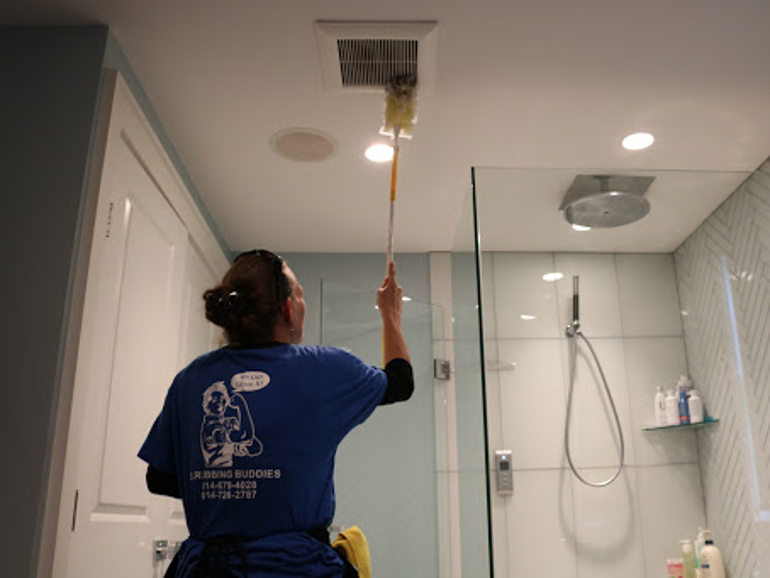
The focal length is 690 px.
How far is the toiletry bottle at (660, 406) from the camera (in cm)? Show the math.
Opposite edges: (658, 386), (660, 426)
True size ≈ 12.9 cm
Apparent size = √((660 − 658)² + (426 − 386)²) = 40 px
Depth = focal length × true size / apparent size = 690 × 12.9 / 40 = 222.5 cm
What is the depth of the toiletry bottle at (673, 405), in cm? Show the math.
Opposite edges: (671, 390), (673, 425)
True size ≈ 11.5 cm
Apparent size = √((673 − 671)² + (425 − 390)²) = 35 px
Depth = focal length × true size / apparent size = 690 × 11.5 / 35 = 226.7 cm
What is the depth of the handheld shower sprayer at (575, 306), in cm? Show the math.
Opposite edges: (579, 276), (571, 337)
True size ≈ 20.4 cm
Apparent size = √((579 − 571)² + (337 − 276)²) = 62 px
Depth = focal length × true size / apparent size = 690 × 20.4 / 62 = 227.0 cm
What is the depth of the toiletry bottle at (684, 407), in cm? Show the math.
Opposite edges: (682, 385), (684, 424)
True size ≈ 12.6 cm
Apparent size = √((684 − 682)² + (424 − 385)²) = 39 px
Depth = focal length × true size / apparent size = 690 × 12.6 / 39 = 222.9 cm
